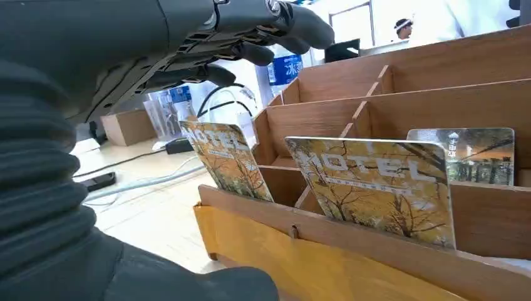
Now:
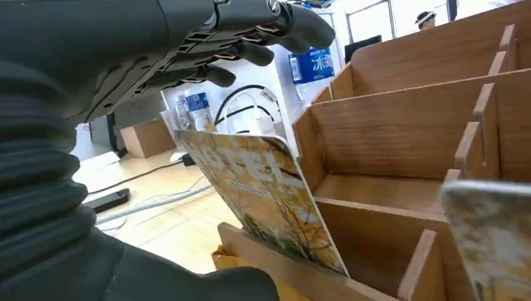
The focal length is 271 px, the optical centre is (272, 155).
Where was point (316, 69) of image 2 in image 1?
[289, 73]
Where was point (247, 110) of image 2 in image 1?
[228, 105]
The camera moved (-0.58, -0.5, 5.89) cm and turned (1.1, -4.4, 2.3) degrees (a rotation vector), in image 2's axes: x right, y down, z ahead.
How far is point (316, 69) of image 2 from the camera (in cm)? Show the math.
Same point in image 1: (289, 73)
Lens distortion: small
With the camera's turn undone = (289, 73) rotated by (-1.1, 4.4, -2.3) degrees = (307, 77)
Parallax in x = 307 - 316 = -9 px, too small to triangulate
Estimated depth ~ 36.0 cm
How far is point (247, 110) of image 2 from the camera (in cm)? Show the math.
Same point in image 1: (228, 105)
Lens distortion: small
With the camera's turn undone = (228, 105) rotated by (-1.1, 4.4, -2.3) degrees = (247, 112)
Parallax in y = 112 - 110 = 2 px, too small to triangulate
Estimated depth ~ 53.2 cm
